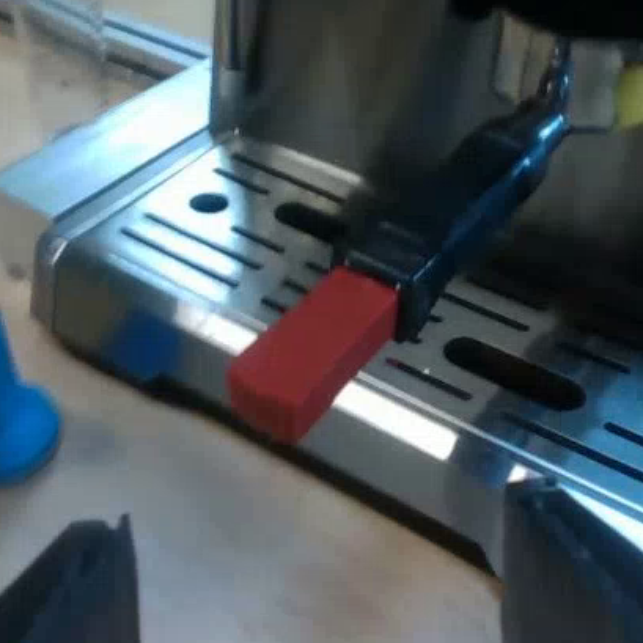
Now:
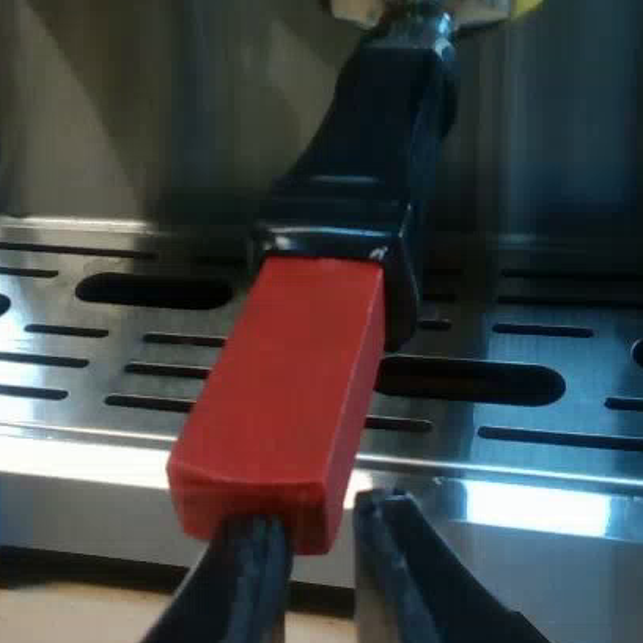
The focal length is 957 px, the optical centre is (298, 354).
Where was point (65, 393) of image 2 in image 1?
[237, 284]
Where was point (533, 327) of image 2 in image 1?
[588, 352]
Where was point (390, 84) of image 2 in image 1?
[476, 166]
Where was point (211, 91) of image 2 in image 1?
[419, 93]
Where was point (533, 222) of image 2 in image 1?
[635, 270]
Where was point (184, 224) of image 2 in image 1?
[373, 182]
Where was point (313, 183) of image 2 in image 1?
[382, 224]
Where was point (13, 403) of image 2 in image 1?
[201, 279]
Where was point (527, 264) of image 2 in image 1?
[614, 302]
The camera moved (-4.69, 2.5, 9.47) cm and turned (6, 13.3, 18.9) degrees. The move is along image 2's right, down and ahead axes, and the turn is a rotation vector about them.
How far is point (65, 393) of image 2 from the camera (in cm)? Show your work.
Match in image 1: (237, 284)
Lens distortion: small
Without the rotation = (237, 284) rotated by (-6, -13.3, -18.9) degrees = (7, 444)
Parallax in x = 7 - 65 = -58 px
Pixels from centre = 7 - 298 = -291 px
Depth = (focal length · move right - pixels from centre · move ahead) / parallax = (957 · (-4.69) - (-291) · 9.47) / (-58) = (-4488.33 - (-2755.77)) / (-58) = -1732.56 / (-58) = 29.9 cm
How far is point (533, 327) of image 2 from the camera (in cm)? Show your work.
Match in image 1: (588, 352)
Lens distortion: small
Without the rotation = (588, 352) rotated by (-6, -13.3, -18.9) degrees = (362, 394)
Parallax in x = 362 - 533 = -171 px
Pixels from centre = 362 - 298 = 64 px
Depth = (focal length · move right - pixels from centre · move ahead) / parallax = (957 · (-4.69) - 64 · 9.47) / (-171) = (-4488.33 - 606.08) / (-171) = -5094.41 / (-171) = 29.8 cm
